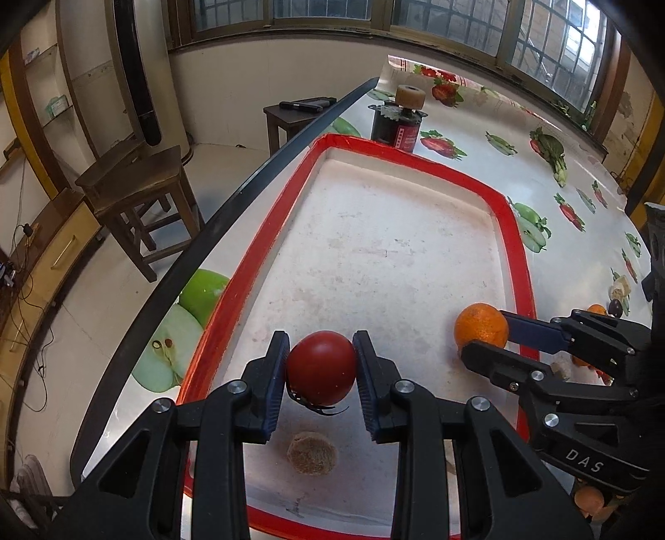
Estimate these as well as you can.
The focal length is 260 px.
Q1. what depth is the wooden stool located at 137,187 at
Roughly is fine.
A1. 69 cm or so.

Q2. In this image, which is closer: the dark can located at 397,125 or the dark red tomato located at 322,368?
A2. The dark red tomato.

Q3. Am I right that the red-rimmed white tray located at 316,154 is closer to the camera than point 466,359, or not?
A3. No

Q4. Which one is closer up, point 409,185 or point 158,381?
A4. point 158,381

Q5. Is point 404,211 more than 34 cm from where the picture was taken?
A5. No

